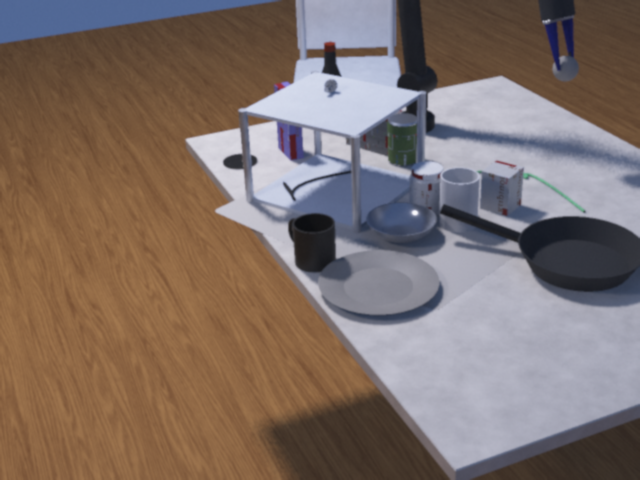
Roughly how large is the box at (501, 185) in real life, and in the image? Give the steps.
True size ≈ 11.0 cm
Opposite edges: (499, 213), (503, 162)
Size in pixels = √((503 − 499)² + (213 − 162)²) = 51 px
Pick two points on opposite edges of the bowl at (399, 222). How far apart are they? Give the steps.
True size ≈ 14.1 cm
Opposite edges: (367, 222), (435, 222)
Size in pixels = 435 − 367 = 68 px
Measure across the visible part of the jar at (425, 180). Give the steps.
True size ≈ 9.5 cm
Opposite edges: (423, 205), (428, 161)
Size in pixels = √((428 − 423)² + (205 − 161)²) = 44 px
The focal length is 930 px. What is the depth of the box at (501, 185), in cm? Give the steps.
Distance = focal length × true size ÷ size in pixels = 930 × 11.0 ÷ 51 = 200.6 cm
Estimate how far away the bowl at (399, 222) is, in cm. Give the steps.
Distance = focal length × true size ÷ size in pixels = 930 × 14.1 ÷ 68 = 192.8 cm
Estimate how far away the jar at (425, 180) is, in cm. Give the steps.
Distance = focal length × true size ÷ size in pixels = 930 × 9.5 ÷ 44 = 200.8 cm
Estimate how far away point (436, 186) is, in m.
1.971
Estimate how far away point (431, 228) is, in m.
1.899
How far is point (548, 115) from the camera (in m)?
2.488
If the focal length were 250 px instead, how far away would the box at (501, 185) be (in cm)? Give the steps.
Distance = focal length × true size ÷ size in pixels = 250 × 11.0 ÷ 51 = 53.9 cm
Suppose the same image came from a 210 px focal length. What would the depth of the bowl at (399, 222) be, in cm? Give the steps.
Distance = focal length × true size ÷ size in pixels = 210 × 14.1 ÷ 68 = 43.5 cm
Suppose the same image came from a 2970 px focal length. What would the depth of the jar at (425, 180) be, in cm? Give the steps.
Distance = focal length × true size ÷ size in pixels = 2970 × 9.5 ÷ 44 = 641.2 cm
